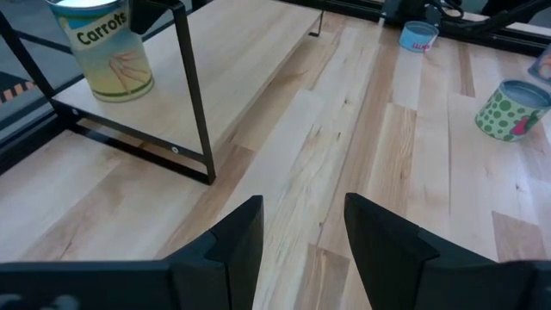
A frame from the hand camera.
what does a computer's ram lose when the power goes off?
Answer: the data stored in it
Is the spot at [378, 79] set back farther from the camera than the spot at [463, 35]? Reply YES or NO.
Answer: NO.
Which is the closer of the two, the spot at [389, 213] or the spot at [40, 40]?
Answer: spot at [389, 213]
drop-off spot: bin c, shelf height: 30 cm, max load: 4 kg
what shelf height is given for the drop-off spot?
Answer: 30 cm
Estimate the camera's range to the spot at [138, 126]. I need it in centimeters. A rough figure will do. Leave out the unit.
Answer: 29
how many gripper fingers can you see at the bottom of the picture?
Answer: there are two gripper fingers.
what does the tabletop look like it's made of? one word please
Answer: wood
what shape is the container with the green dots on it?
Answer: it's round, like a small cup or tin.
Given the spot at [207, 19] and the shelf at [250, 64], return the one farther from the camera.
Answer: spot at [207, 19]
